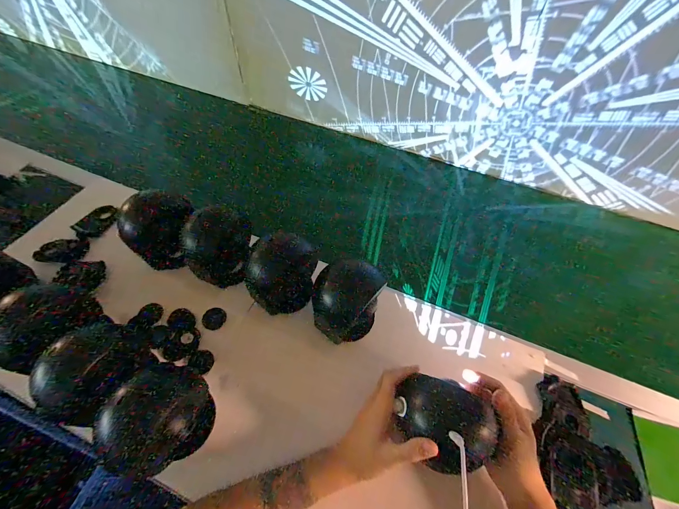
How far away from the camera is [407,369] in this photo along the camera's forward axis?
1.253 ft

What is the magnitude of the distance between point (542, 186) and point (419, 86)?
381 millimetres

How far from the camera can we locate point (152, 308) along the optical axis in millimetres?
495

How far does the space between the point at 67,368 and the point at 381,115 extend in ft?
2.451

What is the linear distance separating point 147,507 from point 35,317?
11.36 inches

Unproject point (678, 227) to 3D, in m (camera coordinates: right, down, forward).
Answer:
(0.748, -0.059, 0.639)

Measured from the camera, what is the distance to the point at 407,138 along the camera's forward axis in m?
0.737

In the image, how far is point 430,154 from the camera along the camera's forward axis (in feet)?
2.451

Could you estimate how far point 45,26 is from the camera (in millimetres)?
985

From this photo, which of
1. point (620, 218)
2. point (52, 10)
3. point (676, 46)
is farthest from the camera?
point (52, 10)

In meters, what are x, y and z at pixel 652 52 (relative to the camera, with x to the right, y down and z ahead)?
(0.499, -0.323, 0.463)

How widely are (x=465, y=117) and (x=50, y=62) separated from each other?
147.2 cm

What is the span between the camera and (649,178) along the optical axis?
59.3 centimetres

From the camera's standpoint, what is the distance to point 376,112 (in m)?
0.718

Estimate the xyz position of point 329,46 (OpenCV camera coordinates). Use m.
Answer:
(-0.023, -0.465, 0.647)

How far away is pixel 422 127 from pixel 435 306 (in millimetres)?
439

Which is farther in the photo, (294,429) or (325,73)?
(325,73)

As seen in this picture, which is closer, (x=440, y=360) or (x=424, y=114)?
(x=440, y=360)

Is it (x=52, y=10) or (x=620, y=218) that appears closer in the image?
(x=620, y=218)

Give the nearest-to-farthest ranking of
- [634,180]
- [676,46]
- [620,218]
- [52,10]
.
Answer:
[676,46], [634,180], [620,218], [52,10]

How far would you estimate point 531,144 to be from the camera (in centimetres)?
63.4

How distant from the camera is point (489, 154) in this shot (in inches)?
27.00
